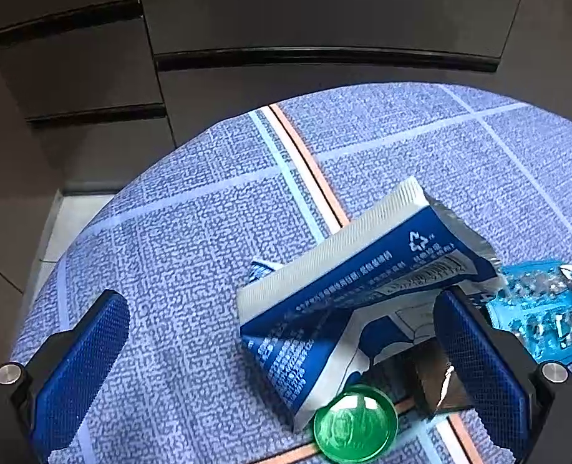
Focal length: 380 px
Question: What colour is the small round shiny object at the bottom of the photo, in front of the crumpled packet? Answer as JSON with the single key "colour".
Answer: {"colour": "green"}

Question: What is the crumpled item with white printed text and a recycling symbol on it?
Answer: It is a crumpled packet or wrapper.

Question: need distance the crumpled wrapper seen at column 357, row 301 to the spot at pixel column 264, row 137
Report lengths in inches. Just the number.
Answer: 6

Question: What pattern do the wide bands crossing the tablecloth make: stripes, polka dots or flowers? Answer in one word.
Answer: Stripes

